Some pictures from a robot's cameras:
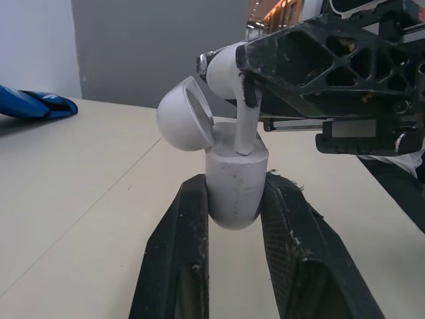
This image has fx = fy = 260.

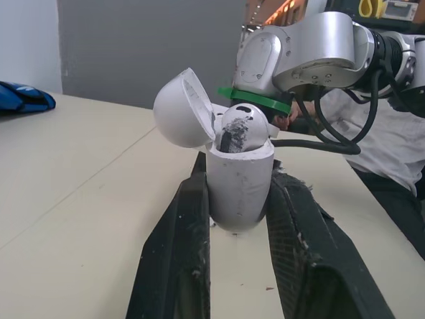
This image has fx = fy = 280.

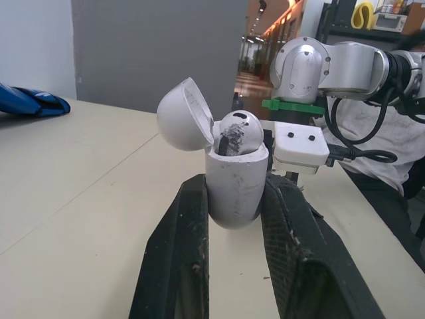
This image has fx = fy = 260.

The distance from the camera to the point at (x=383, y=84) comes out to 11.0 inches.
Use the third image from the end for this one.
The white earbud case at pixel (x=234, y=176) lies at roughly 3.0 inches from the camera.
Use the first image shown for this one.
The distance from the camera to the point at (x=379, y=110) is 3.0 inches.
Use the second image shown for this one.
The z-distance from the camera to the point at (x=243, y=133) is 3.1 inches.
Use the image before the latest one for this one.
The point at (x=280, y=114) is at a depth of 10.9 inches.
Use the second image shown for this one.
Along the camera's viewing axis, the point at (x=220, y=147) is 3.2 inches out.
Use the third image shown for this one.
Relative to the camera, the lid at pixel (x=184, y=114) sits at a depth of 2.9 inches.
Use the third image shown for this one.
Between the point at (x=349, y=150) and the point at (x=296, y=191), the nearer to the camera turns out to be the point at (x=296, y=191).
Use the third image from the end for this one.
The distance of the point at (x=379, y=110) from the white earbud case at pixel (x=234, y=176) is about 1.8 inches.
